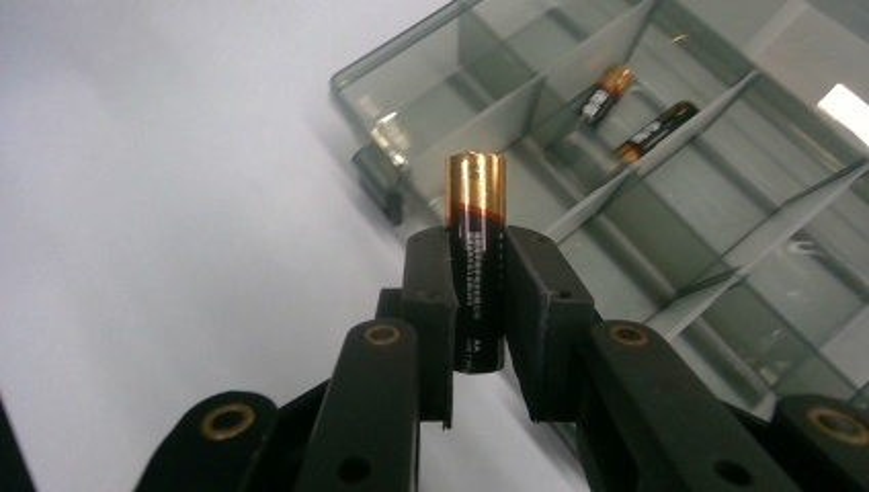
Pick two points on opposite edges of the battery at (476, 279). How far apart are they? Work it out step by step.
True size ≈ 4.5 cm
Edges: (476, 154), (476, 372)
Size in pixels = 372 − 154 = 218 px
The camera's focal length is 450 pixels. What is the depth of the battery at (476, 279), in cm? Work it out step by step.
Distance from the camera = focal length × true size / size in pixels = 450 × 4.5 / 218 = 9.3 cm
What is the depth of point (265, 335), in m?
0.18
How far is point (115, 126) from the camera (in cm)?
21.9
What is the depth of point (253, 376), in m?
0.18
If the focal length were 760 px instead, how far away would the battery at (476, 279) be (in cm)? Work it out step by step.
Distance from the camera = focal length × true size / size in pixels = 760 × 4.5 / 218 = 15.7 cm
